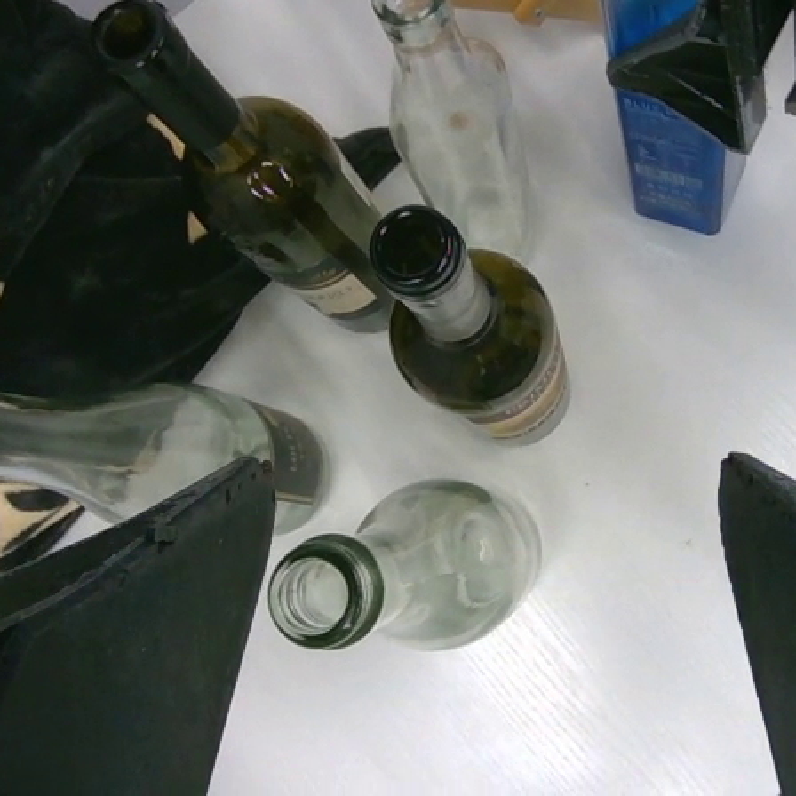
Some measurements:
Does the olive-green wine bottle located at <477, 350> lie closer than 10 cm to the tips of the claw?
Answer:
nope
